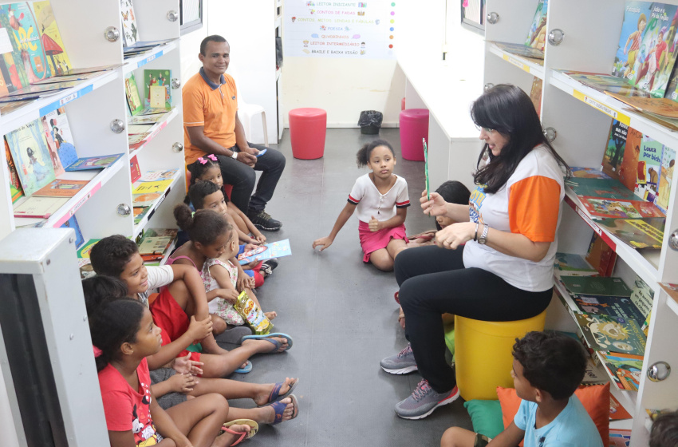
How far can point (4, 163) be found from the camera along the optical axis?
5.14ft

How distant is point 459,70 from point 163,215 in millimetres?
3439

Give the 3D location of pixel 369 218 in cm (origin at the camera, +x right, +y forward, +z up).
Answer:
(19, 376, 3)

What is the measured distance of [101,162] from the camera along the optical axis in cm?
257

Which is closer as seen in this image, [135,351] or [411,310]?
[135,351]

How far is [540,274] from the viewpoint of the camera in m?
2.19

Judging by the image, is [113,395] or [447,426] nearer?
[113,395]

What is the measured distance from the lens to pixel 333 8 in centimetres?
662

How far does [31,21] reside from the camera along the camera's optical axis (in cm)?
235

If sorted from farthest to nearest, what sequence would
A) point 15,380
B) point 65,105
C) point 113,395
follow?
point 65,105 → point 113,395 → point 15,380

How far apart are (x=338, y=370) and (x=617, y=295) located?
1.18 m

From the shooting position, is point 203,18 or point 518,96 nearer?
point 518,96

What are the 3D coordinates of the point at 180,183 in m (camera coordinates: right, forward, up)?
(-0.95, 3.67, 0.24)

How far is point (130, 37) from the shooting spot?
127 inches

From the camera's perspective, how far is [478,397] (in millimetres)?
2387

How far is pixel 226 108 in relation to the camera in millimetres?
4086

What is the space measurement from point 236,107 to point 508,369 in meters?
2.70

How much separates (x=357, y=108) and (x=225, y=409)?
5337 millimetres

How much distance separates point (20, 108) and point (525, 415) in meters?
1.75

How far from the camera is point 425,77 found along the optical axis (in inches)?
220

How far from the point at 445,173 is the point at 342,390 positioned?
211 cm

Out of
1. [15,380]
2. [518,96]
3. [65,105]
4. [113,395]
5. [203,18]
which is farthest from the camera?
[203,18]

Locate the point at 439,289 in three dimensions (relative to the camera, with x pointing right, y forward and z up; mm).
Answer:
(370, 2264, -243)
